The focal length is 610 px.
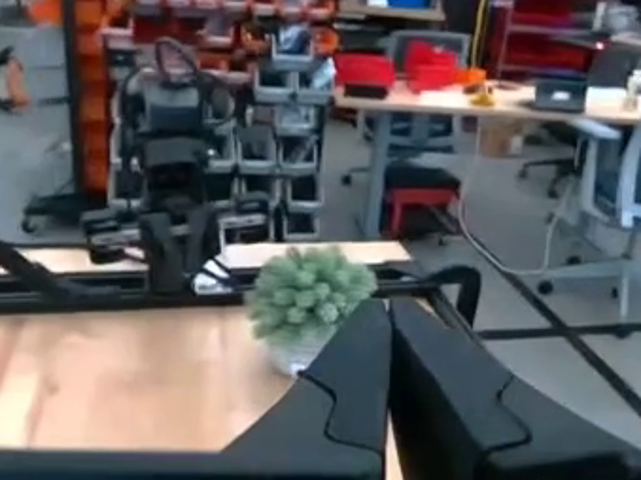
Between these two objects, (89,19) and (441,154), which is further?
(441,154)

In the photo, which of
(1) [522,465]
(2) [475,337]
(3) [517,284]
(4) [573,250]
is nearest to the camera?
(1) [522,465]

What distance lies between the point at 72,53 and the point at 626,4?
353.8cm

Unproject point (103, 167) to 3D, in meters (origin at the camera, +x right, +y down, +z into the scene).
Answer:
(-0.909, -0.305, 2.542)

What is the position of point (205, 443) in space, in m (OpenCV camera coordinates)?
(-0.111, 0.195, 0.594)

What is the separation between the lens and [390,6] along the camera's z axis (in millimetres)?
3787

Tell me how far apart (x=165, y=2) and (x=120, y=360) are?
5.479ft

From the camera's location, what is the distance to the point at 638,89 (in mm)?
2753

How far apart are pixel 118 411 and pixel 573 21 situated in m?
4.40

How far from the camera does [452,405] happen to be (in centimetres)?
6.7

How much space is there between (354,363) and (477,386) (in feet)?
0.05

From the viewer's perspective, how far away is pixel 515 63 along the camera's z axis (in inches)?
168.08

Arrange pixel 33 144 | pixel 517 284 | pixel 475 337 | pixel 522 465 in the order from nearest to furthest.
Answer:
pixel 522 465
pixel 475 337
pixel 517 284
pixel 33 144

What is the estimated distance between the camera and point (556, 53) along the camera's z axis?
4.23m

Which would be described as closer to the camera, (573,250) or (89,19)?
(89,19)

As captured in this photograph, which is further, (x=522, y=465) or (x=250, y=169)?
(x=250, y=169)

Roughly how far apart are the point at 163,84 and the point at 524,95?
224.9cm

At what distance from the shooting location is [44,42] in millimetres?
2396

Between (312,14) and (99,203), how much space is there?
4.050 feet

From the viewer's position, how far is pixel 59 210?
2686 millimetres

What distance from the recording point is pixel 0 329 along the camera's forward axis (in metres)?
0.72

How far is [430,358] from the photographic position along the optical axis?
0.08 metres

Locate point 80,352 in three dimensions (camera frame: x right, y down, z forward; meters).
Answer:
(-0.274, 0.128, 0.701)
